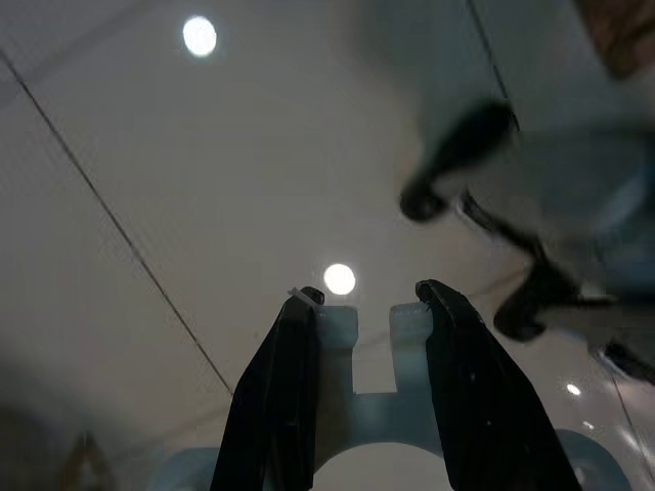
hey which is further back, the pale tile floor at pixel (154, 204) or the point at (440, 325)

The pale tile floor at pixel (154, 204).

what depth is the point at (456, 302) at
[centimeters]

9.2 centimeters.

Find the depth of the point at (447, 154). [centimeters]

59.8 centimeters.

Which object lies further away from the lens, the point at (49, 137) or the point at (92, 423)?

The point at (92, 423).

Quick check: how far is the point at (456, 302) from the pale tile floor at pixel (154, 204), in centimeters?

62.9 centimeters.

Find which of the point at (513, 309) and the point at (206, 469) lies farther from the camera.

The point at (513, 309).

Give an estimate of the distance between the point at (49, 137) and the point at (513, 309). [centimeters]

74.5 centimeters.

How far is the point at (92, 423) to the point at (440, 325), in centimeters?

92.8 centimeters.

